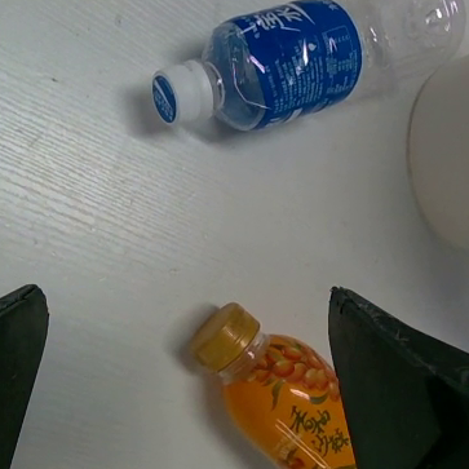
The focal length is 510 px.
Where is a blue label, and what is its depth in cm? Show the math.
Pixel: (304, 43)
Edges: (286, 5), (315, 109)
Apparent span = √((315 - 286)² + (109 - 5)²) = 108 px
Actual span ≈ 5.8 cm
Depth = focal length · actual span / apparent span = 510 · 5.8 / 108 = 27.4 cm
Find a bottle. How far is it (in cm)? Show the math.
Pixel: (274, 65)
Edges: (294, 1), (323, 107)
Apparent span = √((323 - 294)² + (107 - 1)²) = 110 px
Actual span ≈ 5.9 cm
Depth = focal length · actual span / apparent span = 510 · 5.9 / 110 = 27.4 cm
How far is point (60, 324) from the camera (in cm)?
26.7
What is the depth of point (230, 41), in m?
0.263
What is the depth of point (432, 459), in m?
0.080
